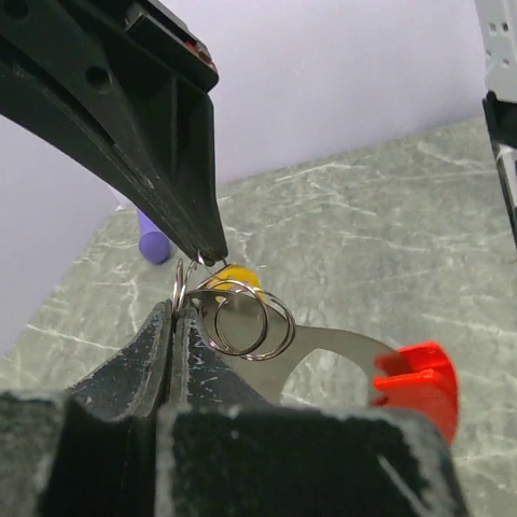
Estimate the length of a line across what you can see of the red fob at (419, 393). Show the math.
Actual span ≈ 2.4 cm
Endpoints: (380, 393), (458, 393)
Apparent span = 458 − 380 = 78 px
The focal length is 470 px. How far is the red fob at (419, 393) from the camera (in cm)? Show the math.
Depth = focal length × actual span ÷ apparent span = 470 × 2.4 ÷ 78 = 14.5 cm
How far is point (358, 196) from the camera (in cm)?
64.1
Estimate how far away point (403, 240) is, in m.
0.532
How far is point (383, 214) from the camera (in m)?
0.585
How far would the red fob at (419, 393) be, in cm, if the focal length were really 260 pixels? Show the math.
Depth = focal length × actual span ÷ apparent span = 260 × 2.4 ÷ 78 = 8.0 cm
